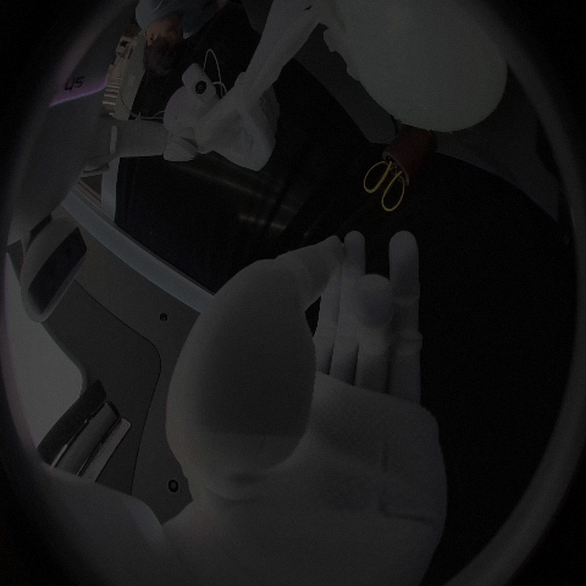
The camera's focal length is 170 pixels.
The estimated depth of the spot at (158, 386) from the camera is thirty-three inches.
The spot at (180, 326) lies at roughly forty-five inches from the camera.
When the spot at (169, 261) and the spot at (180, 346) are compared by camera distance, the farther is the spot at (169, 261).
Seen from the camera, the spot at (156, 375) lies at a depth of thirty-four inches.
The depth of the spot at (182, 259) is fifty inches.
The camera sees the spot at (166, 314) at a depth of forty-four inches.
